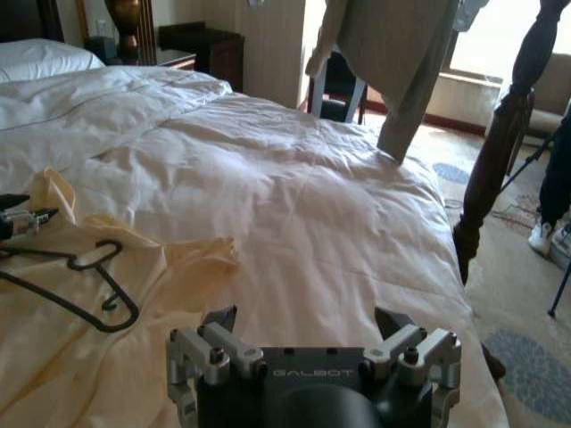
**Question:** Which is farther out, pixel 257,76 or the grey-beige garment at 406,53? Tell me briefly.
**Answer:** Pixel 257,76 sits farther back.

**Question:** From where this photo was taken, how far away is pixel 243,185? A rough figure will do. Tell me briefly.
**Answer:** It's 836 mm away.

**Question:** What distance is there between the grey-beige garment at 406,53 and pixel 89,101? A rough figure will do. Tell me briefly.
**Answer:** Estimated: 1129 mm.

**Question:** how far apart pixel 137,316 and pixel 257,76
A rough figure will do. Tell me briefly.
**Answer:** The distance is about 3100 mm.

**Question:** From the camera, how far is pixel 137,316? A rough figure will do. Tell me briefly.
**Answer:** I'd estimate 462 mm.

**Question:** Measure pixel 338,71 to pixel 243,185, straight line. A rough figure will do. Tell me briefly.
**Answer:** Looks like 1027 mm.

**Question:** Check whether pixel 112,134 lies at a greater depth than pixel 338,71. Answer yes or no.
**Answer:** no

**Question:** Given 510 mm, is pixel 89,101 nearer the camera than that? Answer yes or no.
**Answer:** no

